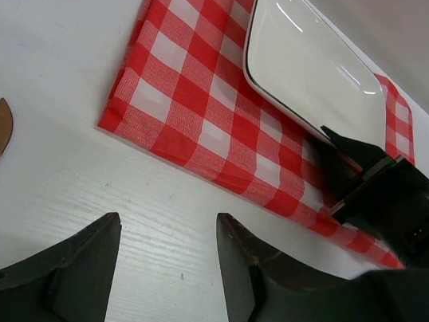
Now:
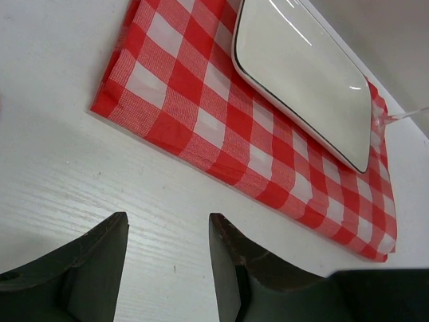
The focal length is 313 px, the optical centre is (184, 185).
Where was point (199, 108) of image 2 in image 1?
[204, 120]
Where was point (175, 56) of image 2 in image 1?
[179, 71]
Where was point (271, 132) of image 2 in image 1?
[279, 141]
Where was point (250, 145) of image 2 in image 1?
[257, 154]
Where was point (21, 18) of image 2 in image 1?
[34, 44]
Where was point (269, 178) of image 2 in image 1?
[277, 186]
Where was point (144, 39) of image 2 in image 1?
[148, 57]
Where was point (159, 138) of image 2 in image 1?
[164, 149]
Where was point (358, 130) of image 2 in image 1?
[372, 135]
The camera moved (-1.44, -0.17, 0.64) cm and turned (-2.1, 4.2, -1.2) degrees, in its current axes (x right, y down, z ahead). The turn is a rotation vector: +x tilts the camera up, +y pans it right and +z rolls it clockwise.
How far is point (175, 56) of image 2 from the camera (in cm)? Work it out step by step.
Match in image 1: (179, 71)
Lens distortion: small
Corrected for the turn = (179, 71) rotated by (2.1, -4.2, 1.2) degrees = (158, 57)
Shift in x = 158 − 175 = -17 px
Pixels from centre = 158 − 184 = -26 px
Depth = (focal length × move right − pixels from centre × move ahead) / shift = (313 × (-1.44) − (-26) × 0.64) / (-17) = (-450.72 − (-16.64)) / (-17) = -434.08 / (-17) = 25.5 cm
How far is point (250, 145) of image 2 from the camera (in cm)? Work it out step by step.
Match in image 1: (257, 154)
Lens distortion: small
Corrected for the turn = (257, 154) rotated by (2.1, -4.2, 1.2) degrees = (234, 144)
Shift in x = 234 − 250 = -16 px
Pixels from centre = 234 − 184 = 50 px
Depth = (focal length × move right − pixels from centre × move ahead) / shift = (313 × (-1.44) − 50 × 0.64) / (-16) = (-450.72 − 32) / (-16) = -482.72 / (-16) = 30.2 cm
